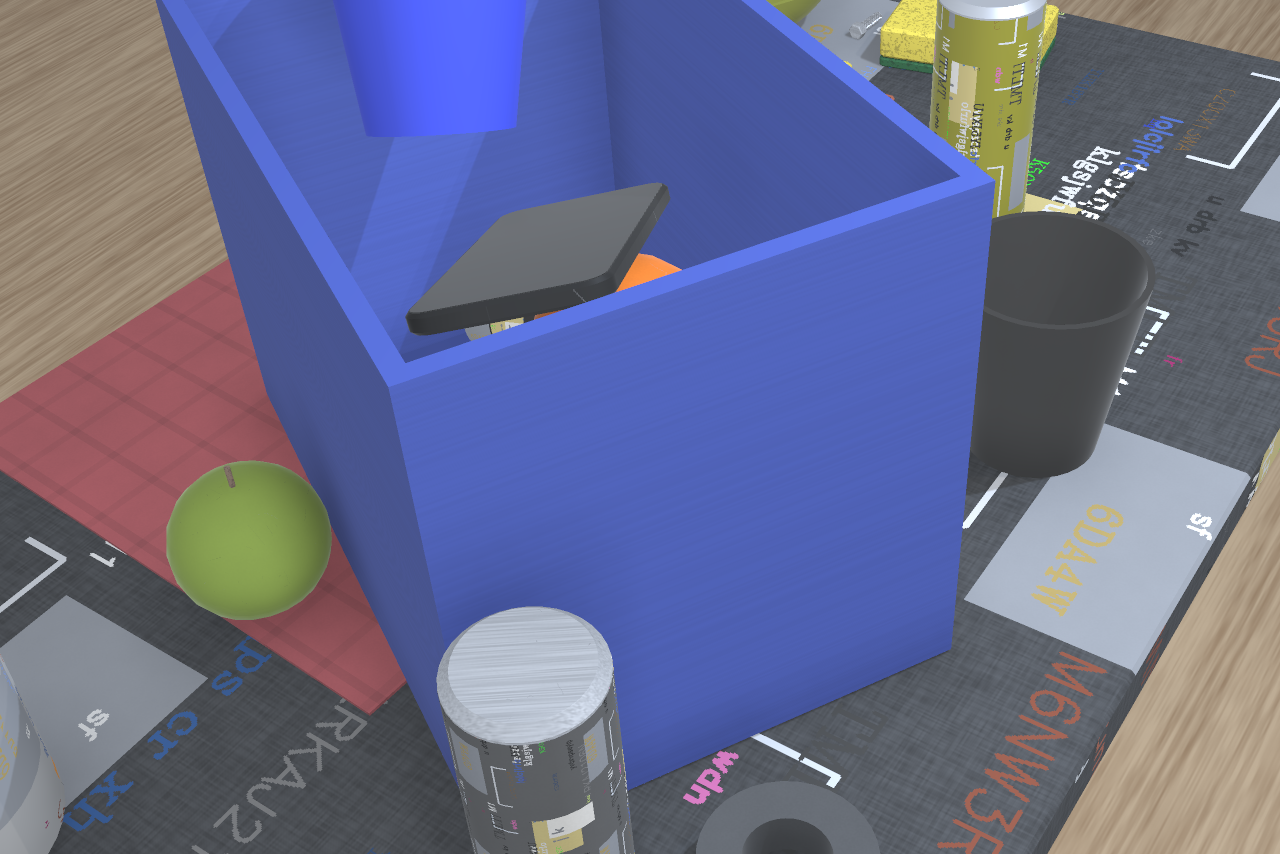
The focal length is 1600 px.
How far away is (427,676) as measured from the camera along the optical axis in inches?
22.77

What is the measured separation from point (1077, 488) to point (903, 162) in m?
0.24

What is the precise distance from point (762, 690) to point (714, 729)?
2.3 centimetres

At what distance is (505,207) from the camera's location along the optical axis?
78.2cm

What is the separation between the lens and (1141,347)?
0.78m

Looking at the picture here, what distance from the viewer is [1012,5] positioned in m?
0.77

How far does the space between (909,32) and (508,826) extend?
2.124 feet

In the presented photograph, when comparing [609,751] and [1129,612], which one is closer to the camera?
[609,751]

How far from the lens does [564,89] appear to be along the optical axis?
758 mm

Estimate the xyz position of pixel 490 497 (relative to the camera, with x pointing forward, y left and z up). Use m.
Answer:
(0.481, 0.045, -0.021)

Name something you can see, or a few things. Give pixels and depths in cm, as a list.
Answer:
- cup [1049,366]: 66.1 cm
- bolt [863,26]: 102.9 cm

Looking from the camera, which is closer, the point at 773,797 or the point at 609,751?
the point at 609,751

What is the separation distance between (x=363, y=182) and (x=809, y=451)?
0.989 ft

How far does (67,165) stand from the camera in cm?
226.8

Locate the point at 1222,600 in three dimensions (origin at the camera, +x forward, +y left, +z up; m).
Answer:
(1.518, -0.553, -0.165)

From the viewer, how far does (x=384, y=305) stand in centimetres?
78.4

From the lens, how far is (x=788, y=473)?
53.5 centimetres

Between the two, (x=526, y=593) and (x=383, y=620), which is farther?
(x=383, y=620)
